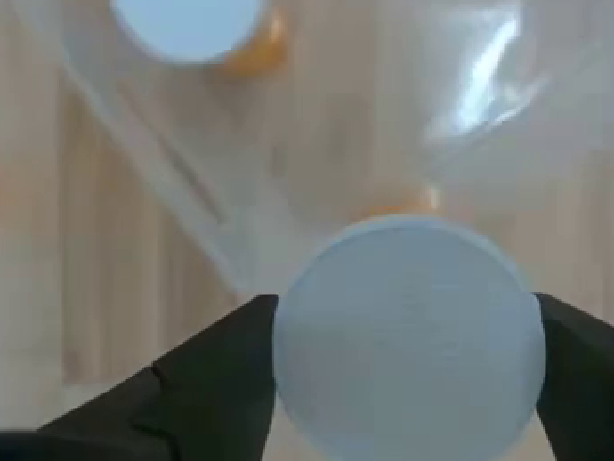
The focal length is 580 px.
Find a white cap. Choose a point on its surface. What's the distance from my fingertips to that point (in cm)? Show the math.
Where the fingertips would meet: at (403, 315), depth ≈ 10.9 cm
White cap: at (408, 346), depth ≈ 9.5 cm
Forward = object depth − fingertip depth = 9.5 − 10.9 = -1.4 cm
Right of the fingertips ≈ -0.1 cm
Down from the fingertips ≈ 0.3 cm
Total distance = √(forward² + right² + down²) = √((-1.4)² + (-0.1)² + 0.3²) = 1.4 cm
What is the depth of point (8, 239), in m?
0.251
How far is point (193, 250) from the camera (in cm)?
24.8
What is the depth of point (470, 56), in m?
0.232
